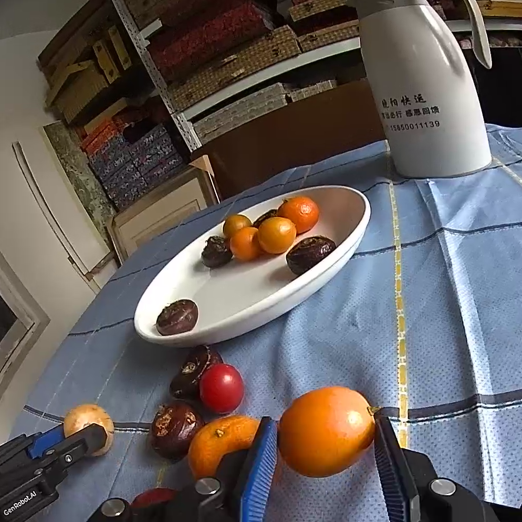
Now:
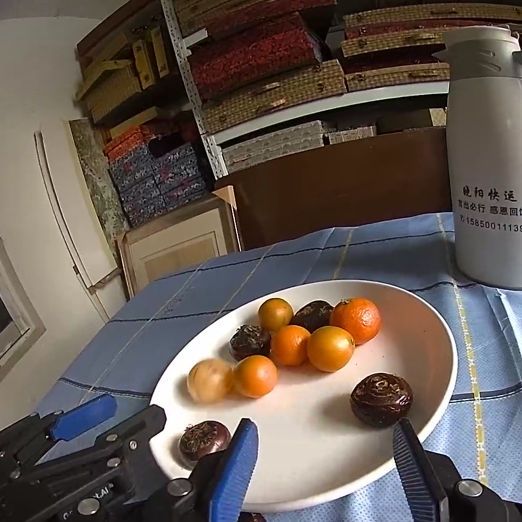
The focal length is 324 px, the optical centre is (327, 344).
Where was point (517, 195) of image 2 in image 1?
[426, 97]
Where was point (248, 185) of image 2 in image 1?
[222, 152]
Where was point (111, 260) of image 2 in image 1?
[103, 246]
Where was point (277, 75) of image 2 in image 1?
[233, 48]
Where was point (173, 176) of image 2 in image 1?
[151, 157]
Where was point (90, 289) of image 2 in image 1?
[87, 275]
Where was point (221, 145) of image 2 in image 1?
[191, 120]
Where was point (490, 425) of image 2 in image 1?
[408, 262]
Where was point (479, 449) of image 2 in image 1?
[397, 279]
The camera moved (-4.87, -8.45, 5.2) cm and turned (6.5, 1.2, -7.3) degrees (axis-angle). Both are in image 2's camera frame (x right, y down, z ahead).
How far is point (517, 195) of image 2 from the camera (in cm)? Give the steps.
In image 1: (426, 97)
Lens distortion: too large to triangulate
Depth: about 25.6 cm
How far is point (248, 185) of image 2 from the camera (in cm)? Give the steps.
In image 1: (222, 152)
Lens distortion: too large to triangulate
Depth: about 109.3 cm
